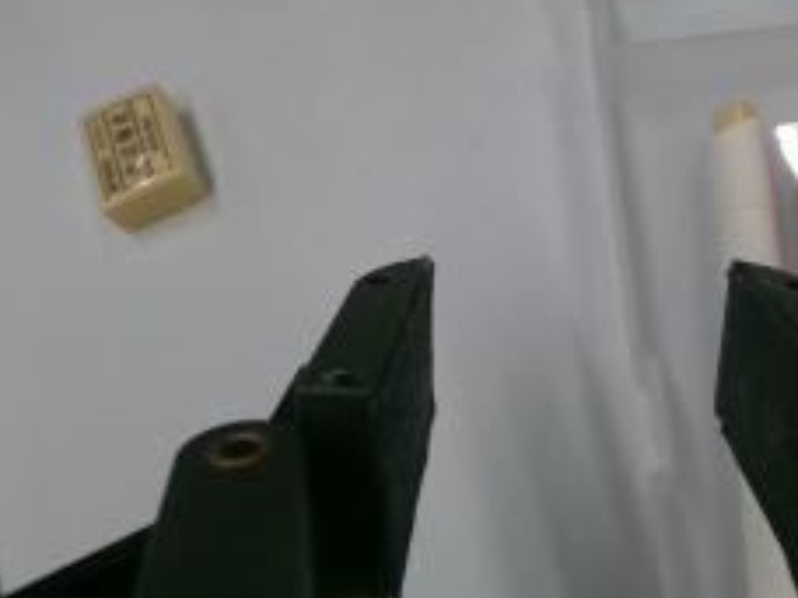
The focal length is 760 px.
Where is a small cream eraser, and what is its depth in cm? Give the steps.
Location: (145, 176)
Edge pixels: (93, 175), (184, 140)
Span in the image = √((184 - 93)² + (175 - 140)²) = 97 px
True span ≈ 2.3 cm
Depth = focal length · true span / span in the image = 760 · 2.3 / 97 = 18.0 cm
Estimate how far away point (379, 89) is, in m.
0.204
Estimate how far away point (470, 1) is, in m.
0.214
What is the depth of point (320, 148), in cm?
19.8
